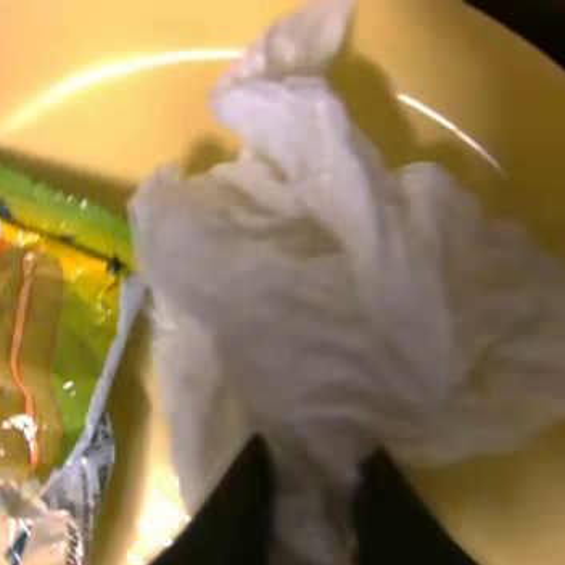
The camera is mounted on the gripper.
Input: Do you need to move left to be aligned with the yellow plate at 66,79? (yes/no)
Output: yes
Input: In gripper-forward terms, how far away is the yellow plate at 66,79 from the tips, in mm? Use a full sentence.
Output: The axial distance from the jaws to the yellow plate at 66,79 is 34 millimeters.
